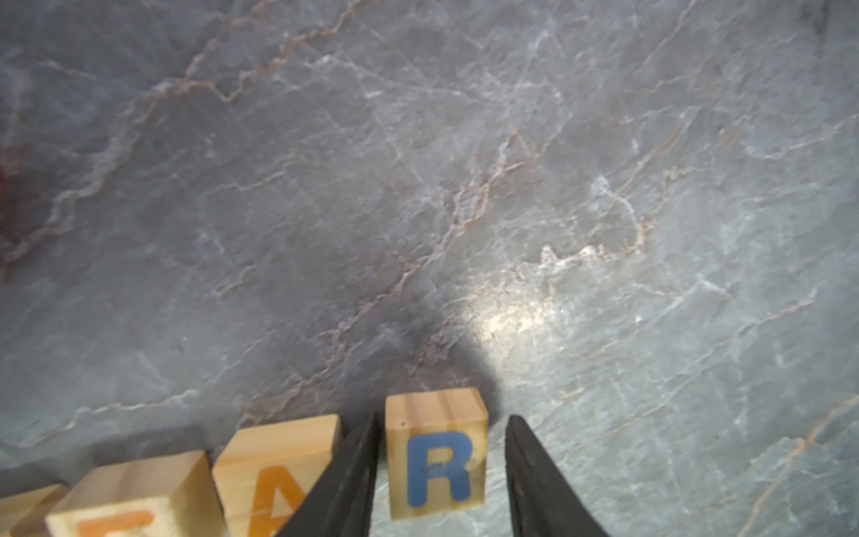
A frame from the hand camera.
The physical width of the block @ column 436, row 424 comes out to 0.03 metres.
